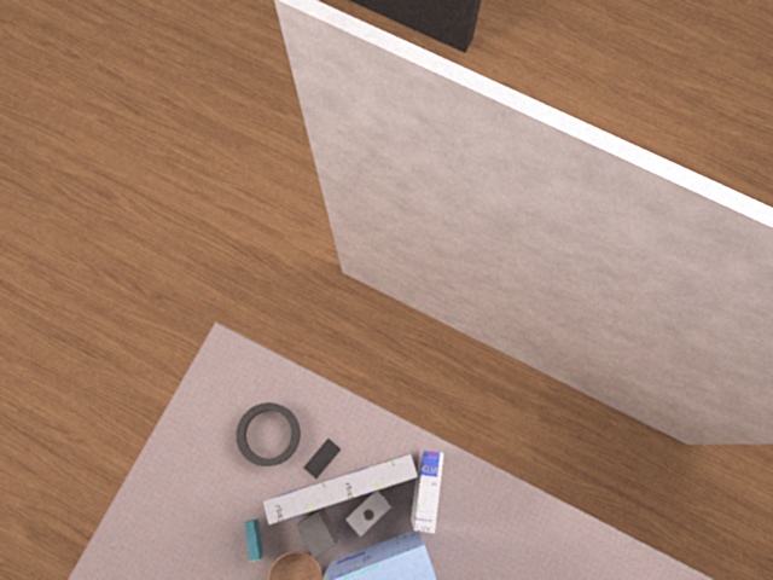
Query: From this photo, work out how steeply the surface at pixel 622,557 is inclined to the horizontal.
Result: 0°.
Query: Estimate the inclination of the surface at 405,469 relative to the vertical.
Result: 90°.
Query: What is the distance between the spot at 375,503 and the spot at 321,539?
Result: 10.4 centimeters.
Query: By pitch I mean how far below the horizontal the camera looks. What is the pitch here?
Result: 77°.
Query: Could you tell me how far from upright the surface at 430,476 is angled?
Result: 90°.
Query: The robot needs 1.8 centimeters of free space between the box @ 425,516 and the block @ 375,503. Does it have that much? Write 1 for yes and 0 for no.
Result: 1
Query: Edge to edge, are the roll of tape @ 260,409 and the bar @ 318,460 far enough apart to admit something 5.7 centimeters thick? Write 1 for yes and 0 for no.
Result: 0
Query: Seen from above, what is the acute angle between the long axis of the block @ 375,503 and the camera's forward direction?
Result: 47°.
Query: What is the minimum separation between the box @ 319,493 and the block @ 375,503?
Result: 0.6 centimeters.
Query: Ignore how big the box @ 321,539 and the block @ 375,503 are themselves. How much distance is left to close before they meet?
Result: 2.4 centimeters.
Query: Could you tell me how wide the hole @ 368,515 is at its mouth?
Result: 1.7 centimeters.
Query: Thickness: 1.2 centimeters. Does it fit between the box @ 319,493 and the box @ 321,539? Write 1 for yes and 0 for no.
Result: 0
